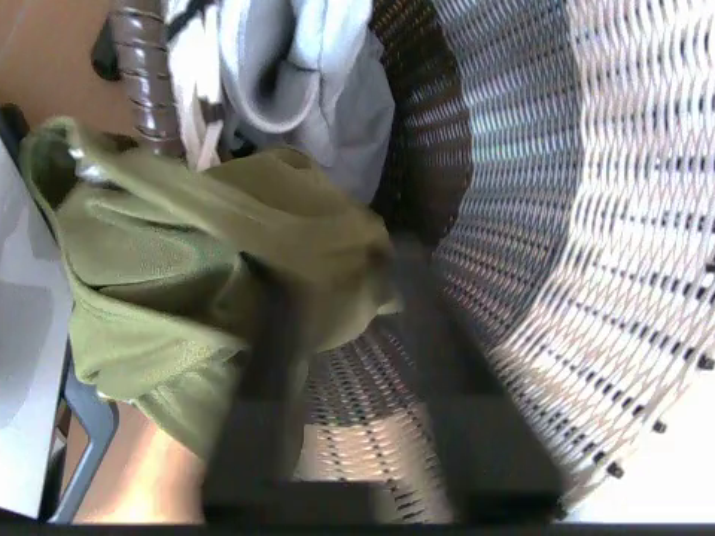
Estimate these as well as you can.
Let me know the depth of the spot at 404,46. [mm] That's 536 mm.
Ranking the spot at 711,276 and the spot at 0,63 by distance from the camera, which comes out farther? The spot at 0,63 is the more distant one.
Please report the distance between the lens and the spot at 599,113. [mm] That's 359 mm.
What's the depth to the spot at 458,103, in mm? I'd say 498 mm.
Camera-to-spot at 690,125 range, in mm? Approximately 301 mm.
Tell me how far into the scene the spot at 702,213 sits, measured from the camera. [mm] The depth is 296 mm.
